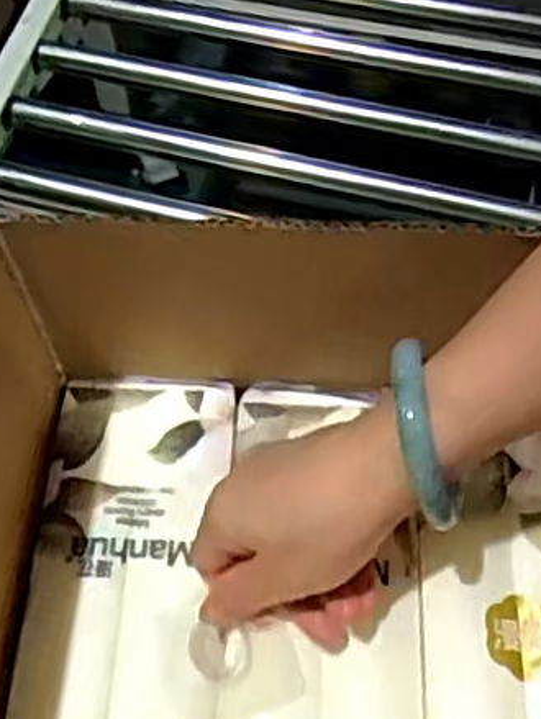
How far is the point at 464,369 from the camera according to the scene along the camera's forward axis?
35.5cm

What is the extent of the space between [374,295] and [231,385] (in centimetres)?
8.6

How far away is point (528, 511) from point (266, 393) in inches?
5.37

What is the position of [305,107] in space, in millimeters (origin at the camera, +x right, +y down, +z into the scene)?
(34, -241, 919)

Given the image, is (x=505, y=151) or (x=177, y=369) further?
(x=505, y=151)

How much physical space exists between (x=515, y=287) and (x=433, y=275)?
0.444ft

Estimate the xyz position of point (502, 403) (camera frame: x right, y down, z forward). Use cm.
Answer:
(8.1, 1.5, 35.3)

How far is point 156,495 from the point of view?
48.9 centimetres

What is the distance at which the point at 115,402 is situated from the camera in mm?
509

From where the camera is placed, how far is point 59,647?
0.46 m

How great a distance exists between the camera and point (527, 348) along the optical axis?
34.5 cm

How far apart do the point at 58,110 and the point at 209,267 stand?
0.50 m

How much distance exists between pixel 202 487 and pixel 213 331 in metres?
0.07

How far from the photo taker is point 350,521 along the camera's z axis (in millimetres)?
387

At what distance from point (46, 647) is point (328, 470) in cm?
16.0

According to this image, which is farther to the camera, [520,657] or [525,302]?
[520,657]

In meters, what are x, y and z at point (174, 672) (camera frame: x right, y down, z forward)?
(-0.041, 0.131, 0.455)

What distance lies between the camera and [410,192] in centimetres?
87.7

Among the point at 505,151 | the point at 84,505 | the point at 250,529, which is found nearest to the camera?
the point at 250,529

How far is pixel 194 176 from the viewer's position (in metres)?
0.90

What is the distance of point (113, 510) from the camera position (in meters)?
0.48

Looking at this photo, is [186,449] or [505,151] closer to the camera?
[186,449]

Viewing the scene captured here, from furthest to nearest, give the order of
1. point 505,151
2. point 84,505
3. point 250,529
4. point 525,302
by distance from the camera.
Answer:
point 505,151 → point 84,505 → point 250,529 → point 525,302
